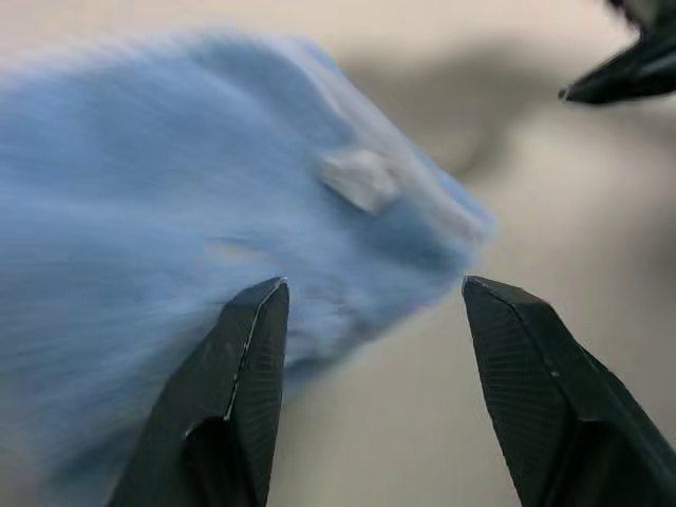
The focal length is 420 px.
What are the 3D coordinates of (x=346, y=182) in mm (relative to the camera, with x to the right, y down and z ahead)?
(3, -25, 143)

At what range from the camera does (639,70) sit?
141mm

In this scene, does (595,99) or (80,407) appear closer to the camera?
(80,407)

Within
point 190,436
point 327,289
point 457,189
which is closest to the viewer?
point 190,436

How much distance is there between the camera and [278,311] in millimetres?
87

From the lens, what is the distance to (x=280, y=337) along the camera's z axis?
8.8 centimetres

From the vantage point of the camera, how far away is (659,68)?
14.1cm

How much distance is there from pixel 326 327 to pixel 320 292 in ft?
0.034

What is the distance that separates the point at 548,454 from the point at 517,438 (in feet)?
0.033

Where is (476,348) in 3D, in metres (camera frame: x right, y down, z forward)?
(0.032, 0.022, 0.098)

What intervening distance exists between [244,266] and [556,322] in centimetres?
7.3

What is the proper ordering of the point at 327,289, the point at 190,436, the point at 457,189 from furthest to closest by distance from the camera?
the point at 457,189
the point at 327,289
the point at 190,436

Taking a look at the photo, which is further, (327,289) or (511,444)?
(327,289)

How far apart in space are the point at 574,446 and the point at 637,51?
153mm

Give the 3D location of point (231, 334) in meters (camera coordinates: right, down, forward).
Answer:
(-0.018, 0.013, 0.071)

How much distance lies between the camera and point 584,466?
61 mm

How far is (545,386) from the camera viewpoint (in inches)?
2.56

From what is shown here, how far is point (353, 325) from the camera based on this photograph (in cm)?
12.3

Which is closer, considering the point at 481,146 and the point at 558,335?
the point at 558,335

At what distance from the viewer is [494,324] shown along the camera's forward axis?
85mm

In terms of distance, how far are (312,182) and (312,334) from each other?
5.3cm

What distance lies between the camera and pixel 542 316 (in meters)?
0.074

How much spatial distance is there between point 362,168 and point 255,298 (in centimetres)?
8.2
